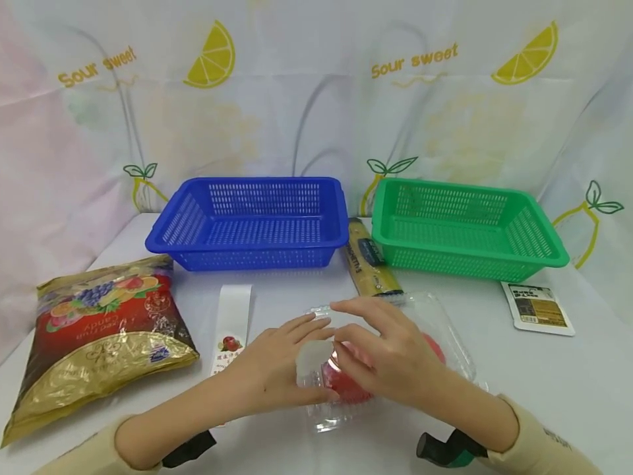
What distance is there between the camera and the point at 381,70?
1.839ft

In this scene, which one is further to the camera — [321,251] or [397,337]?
[321,251]

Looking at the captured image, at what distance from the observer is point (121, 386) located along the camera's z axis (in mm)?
431

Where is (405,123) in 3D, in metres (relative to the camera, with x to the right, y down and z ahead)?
(0.182, -0.259, 0.620)

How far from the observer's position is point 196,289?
58.9cm

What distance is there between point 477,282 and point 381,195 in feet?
0.87

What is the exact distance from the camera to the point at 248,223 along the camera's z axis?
0.74 m

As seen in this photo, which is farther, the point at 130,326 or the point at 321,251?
the point at 321,251

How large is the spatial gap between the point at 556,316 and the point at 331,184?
1.659ft

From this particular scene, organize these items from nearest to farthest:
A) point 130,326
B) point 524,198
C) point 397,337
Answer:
point 397,337
point 130,326
point 524,198

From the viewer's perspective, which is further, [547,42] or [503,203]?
[503,203]

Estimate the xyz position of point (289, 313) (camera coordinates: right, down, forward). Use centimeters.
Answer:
(-4.4, 14.3, 53.7)

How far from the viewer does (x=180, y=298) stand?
0.57 meters

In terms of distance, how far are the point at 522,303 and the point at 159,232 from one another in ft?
2.10

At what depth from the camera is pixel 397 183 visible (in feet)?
2.25

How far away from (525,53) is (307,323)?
2.051 feet

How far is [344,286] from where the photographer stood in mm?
588

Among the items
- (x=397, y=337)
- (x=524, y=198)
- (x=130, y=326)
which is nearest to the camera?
(x=397, y=337)

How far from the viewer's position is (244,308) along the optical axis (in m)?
0.50

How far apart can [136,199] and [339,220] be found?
0.52 metres

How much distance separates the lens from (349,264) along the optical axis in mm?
604

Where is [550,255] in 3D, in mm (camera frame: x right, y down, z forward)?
(406, 36, 502)

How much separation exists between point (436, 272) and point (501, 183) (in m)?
0.29
